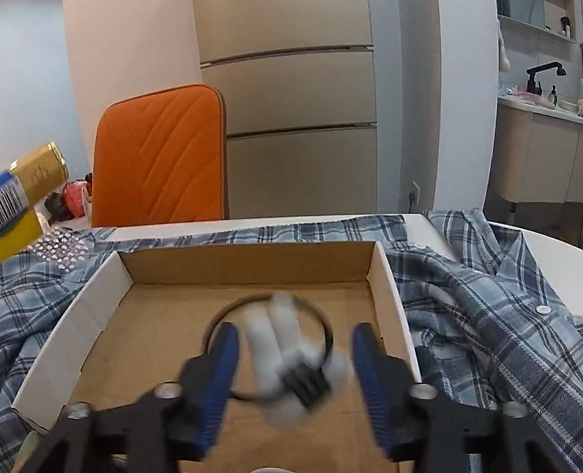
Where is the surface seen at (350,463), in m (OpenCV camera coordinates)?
(0.031, 0.121, 0.135)

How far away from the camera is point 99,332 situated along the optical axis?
22.8 centimetres

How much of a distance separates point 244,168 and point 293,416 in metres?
0.959

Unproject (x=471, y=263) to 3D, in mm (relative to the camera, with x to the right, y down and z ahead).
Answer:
(171, 25, 267)

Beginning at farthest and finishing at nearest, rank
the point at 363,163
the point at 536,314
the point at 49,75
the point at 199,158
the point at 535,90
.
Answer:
1. the point at 49,75
2. the point at 535,90
3. the point at 363,163
4. the point at 199,158
5. the point at 536,314

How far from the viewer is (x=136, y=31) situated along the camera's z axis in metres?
1.163

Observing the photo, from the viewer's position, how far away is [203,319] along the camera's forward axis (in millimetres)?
243

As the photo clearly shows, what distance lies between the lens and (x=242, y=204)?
3.523ft

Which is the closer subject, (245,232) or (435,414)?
(435,414)

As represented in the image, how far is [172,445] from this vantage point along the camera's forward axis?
0.060m

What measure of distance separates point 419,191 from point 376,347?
129.6 cm

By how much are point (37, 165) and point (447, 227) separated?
0.359 metres

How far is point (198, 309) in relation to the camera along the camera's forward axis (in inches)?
9.93

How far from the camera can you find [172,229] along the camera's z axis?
0.400 m

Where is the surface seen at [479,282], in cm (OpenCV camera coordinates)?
(13.9, 3.3, 20.4)

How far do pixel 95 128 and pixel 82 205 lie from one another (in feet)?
3.900

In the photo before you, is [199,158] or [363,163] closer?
[199,158]

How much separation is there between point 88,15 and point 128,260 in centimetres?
168.8

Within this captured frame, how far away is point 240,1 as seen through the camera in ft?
2.398

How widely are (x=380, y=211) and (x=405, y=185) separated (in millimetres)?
233

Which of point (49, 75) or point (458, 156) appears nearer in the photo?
point (458, 156)

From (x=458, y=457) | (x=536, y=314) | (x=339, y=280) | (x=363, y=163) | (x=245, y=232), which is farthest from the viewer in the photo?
(x=363, y=163)

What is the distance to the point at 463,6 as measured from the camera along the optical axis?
2.411 feet
